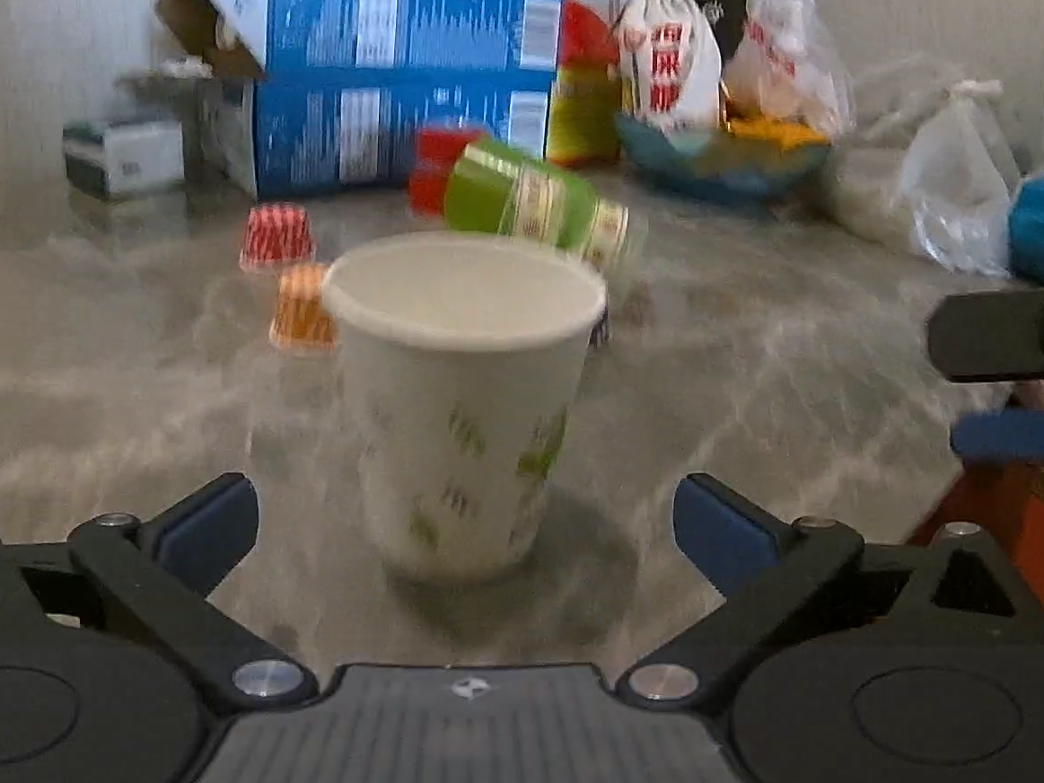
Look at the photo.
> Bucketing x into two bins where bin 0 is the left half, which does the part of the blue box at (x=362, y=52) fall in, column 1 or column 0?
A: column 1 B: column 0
B
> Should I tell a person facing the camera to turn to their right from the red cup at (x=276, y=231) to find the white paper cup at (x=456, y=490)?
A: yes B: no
B
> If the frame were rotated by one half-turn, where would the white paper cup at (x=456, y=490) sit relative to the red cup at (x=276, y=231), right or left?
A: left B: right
A
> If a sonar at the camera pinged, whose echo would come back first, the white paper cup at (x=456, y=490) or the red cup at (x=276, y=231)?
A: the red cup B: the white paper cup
B
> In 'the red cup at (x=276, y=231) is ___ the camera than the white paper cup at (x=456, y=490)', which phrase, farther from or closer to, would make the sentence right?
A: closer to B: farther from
B
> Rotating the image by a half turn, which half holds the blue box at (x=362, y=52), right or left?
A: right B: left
A
